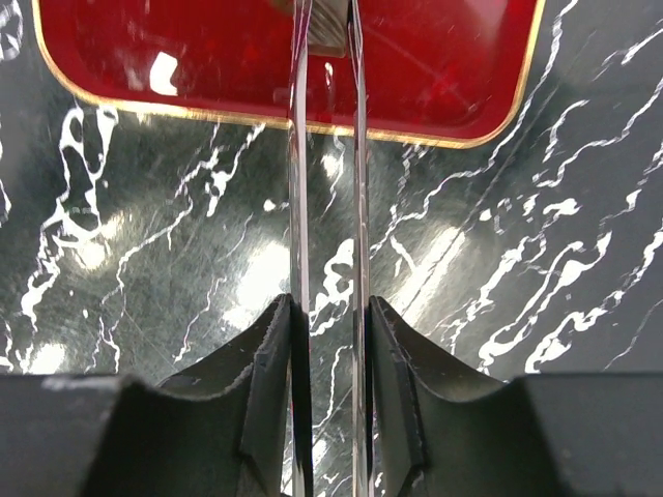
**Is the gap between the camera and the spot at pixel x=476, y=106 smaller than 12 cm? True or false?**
False.

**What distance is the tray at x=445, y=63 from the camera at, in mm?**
The tray at x=445, y=63 appears at a camera distance of 224 mm.

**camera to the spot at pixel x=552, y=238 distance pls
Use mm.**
The spot at pixel x=552, y=238 appears at a camera distance of 269 mm.

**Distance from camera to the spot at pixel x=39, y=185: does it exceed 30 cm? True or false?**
False.

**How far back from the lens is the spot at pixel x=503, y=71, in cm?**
The spot at pixel x=503, y=71 appears at a camera distance of 22.2 cm.

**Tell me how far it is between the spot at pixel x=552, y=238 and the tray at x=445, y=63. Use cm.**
As the crow flies, the spot at pixel x=552, y=238 to the tray at x=445, y=63 is 13.5 cm.

